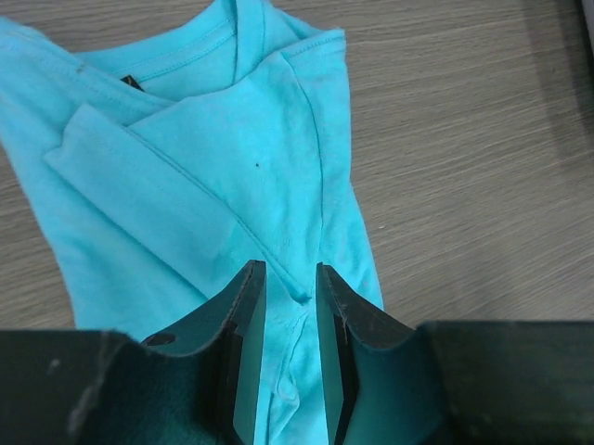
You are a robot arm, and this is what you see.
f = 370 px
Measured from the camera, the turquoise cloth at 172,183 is 200 mm away.
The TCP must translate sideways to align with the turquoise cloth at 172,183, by 65 mm left.
